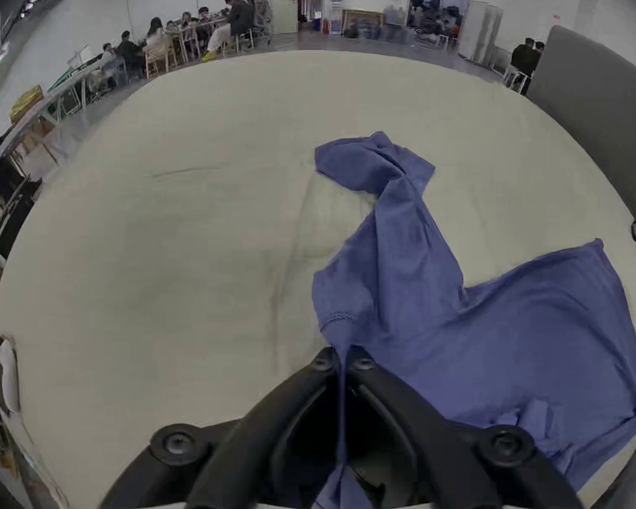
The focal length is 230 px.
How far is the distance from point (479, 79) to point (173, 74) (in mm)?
1419

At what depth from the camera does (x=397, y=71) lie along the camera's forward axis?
1.893ft

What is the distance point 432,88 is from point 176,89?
2.791ft

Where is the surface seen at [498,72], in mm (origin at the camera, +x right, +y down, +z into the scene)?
(4512, -4700, 3434)

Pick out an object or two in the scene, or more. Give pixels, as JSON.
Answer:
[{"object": "shirt", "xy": [499, 335]}]

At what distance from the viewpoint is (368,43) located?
11.452 feet

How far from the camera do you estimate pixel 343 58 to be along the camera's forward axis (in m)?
0.653

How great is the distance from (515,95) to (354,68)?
82.2 cm

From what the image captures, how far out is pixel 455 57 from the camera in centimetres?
354.9

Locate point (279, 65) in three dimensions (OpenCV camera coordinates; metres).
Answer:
(-0.147, -0.636, 0.611)

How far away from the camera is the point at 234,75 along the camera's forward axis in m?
0.583

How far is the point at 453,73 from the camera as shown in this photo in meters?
0.657

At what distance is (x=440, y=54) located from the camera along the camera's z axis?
349.8cm

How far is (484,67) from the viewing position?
11.466 ft
